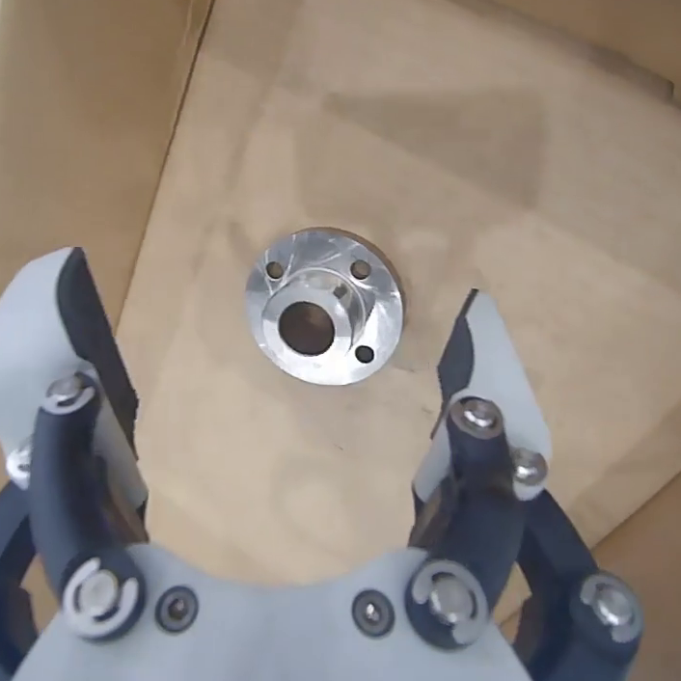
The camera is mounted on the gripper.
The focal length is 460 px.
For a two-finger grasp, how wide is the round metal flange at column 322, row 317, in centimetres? Around 5.5 cm
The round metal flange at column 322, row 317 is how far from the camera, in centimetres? Around 14.7 cm
